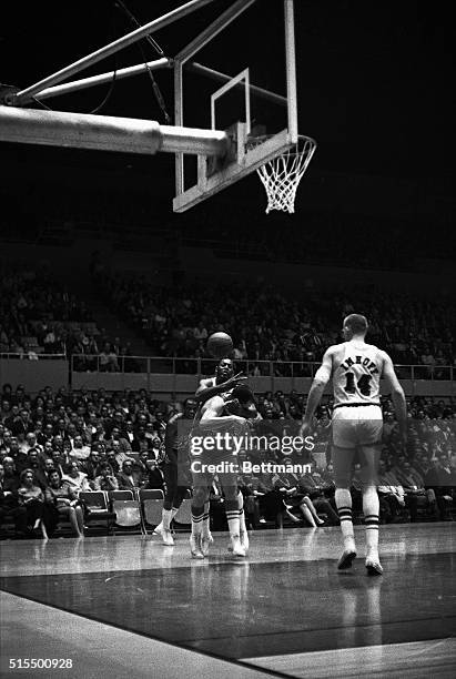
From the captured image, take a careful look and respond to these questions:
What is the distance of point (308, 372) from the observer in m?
23.6

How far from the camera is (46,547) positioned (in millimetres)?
10430

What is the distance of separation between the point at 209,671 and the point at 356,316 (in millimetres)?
4024

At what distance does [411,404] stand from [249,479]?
8.86m

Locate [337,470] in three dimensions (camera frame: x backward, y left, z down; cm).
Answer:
(-689, -88, 105)

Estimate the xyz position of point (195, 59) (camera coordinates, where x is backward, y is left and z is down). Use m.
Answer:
(-9.84, 0.37, -3.19)

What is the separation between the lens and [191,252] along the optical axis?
30.0m

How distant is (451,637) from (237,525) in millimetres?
4377

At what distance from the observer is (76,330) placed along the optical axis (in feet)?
75.7

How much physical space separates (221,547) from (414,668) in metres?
6.54

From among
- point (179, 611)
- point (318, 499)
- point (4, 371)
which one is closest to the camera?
point (179, 611)

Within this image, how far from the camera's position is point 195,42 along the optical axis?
9.40 metres

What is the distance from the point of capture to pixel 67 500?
13.7 m

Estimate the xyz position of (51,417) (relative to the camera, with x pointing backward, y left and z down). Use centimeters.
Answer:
(-1703, 347, 154)

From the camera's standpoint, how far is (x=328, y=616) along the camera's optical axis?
4781mm

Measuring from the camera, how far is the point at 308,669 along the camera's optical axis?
3.54 meters

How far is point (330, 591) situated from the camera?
5.76 m

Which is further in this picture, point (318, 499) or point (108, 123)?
point (318, 499)

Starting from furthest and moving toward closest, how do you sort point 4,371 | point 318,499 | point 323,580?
point 4,371
point 318,499
point 323,580

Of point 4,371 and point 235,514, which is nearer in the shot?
point 235,514

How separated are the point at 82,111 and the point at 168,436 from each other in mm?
9742

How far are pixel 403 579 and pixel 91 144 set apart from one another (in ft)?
14.9

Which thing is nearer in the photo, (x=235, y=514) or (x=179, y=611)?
(x=179, y=611)
